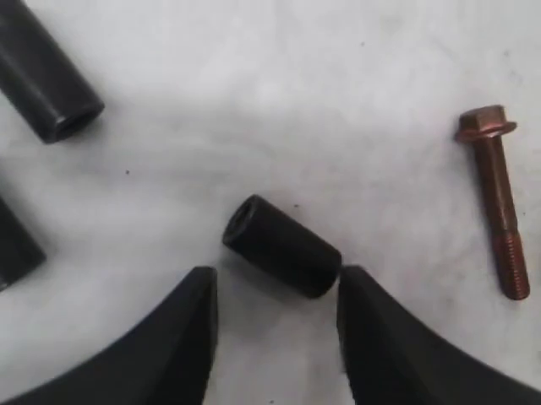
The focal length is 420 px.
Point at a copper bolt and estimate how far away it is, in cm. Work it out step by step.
Location: (496, 202)
Edges: (483, 107), (498, 279)
Size in pixels = √((498 - 483)² + (279 - 107)²) = 173 px
Physical size ≈ 6.8 cm
Depth = focal length · physical size / size in pixels = 420 · 6.8 / 173 = 16.5 cm
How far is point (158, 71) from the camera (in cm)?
12.7
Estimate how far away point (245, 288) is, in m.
0.13
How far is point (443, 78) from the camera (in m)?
0.16
